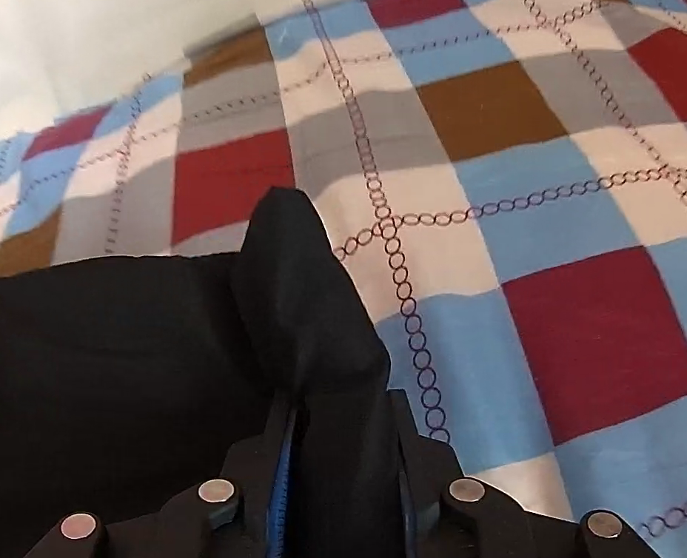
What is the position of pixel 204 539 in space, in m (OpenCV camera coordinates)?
(-0.023, 0.044, 0.065)

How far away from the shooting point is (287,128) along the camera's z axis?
0.258 meters

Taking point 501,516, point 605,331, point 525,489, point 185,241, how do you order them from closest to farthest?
point 501,516, point 525,489, point 605,331, point 185,241

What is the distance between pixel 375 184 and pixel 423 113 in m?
0.060

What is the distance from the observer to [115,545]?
0.066 m

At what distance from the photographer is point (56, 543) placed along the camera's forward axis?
5.9 centimetres

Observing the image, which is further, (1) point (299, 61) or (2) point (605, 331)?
(1) point (299, 61)

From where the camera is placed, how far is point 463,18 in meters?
0.276

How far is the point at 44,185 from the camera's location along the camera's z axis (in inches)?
10.99

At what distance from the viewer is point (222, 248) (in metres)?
0.213

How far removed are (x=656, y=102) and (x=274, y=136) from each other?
0.764 feet

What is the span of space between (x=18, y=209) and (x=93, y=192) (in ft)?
0.266

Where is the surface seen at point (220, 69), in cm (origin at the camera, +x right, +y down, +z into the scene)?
(-9.1, -15.7, 30.5)

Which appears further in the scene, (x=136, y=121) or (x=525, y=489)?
(x=136, y=121)

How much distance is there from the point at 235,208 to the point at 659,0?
1.267 ft

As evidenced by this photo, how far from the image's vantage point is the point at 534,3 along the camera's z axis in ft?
0.875

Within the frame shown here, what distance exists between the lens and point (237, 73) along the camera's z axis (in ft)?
0.978

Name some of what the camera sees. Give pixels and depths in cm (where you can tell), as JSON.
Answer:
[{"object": "checkered bedsheet", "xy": [599, 237], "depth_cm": 17.4}, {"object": "black garment", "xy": [7, 423]}]
